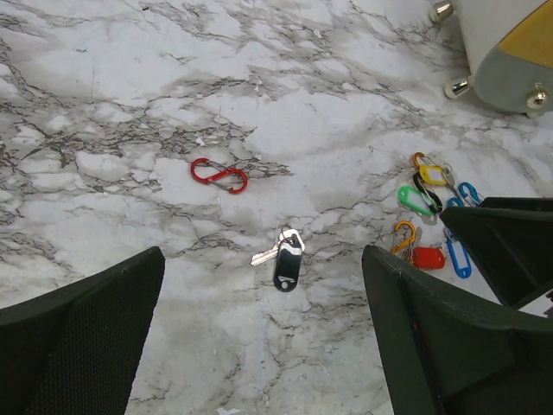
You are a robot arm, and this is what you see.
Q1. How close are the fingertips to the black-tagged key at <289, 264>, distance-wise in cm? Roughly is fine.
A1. roughly 16 centimeters

